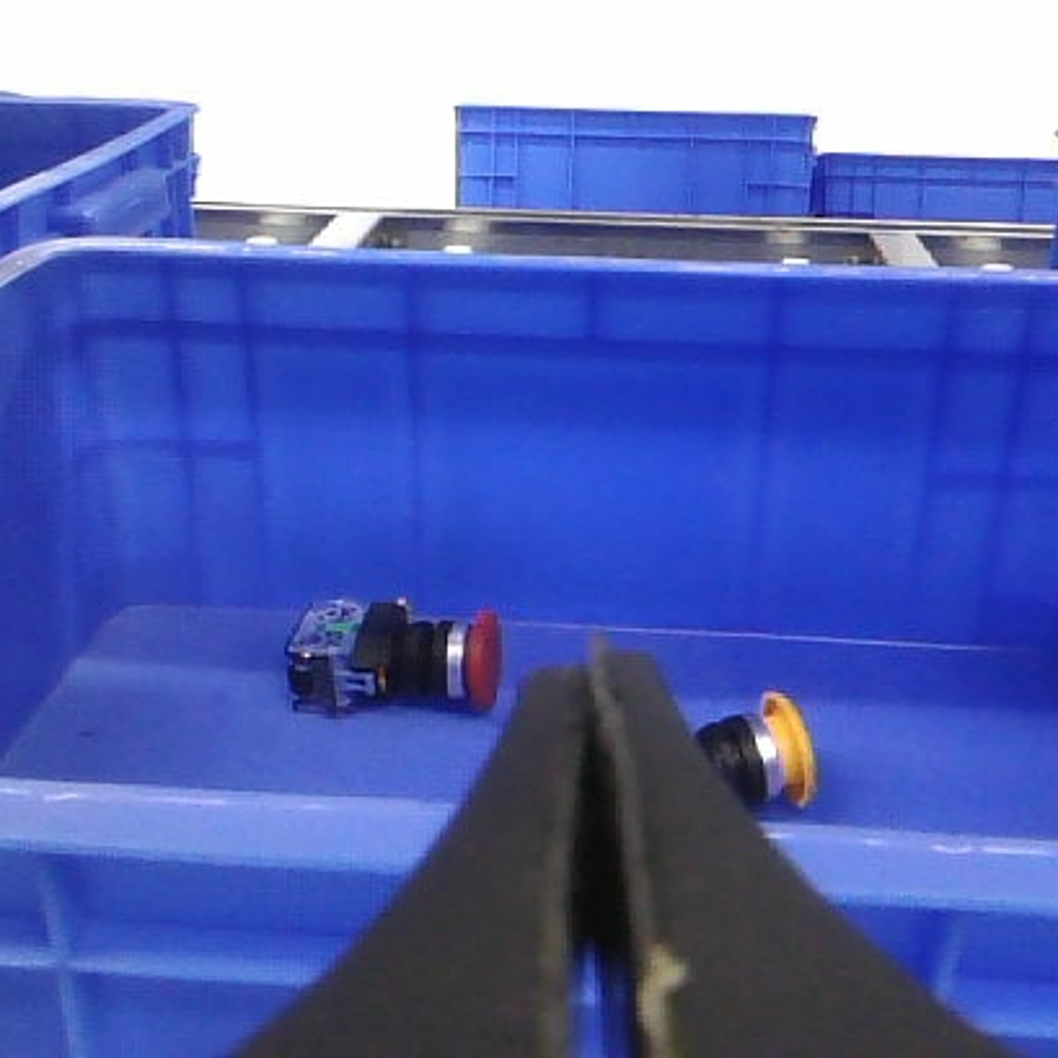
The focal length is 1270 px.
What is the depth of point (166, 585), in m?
0.540
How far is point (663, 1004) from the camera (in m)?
0.065
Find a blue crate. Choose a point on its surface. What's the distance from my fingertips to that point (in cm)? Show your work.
Where the fingertips would meet: pixel (599, 757), depth ~ 11.7 cm
Blue crate: pixel (526, 159), depth ~ 153.3 cm
Forward = object depth - fingertip depth = 153.3 - 11.7 = 141.6 cm
Right of the fingertips ~ -5.1 cm
Down from the fingertips ~ -33.1 cm
Distance = sqrt(forward**2 + right**2 + down**2) = sqrt(141.6**2 + (-5.1)**2 + (-33.1)**2) = 145.5 cm
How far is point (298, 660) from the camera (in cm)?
47.5
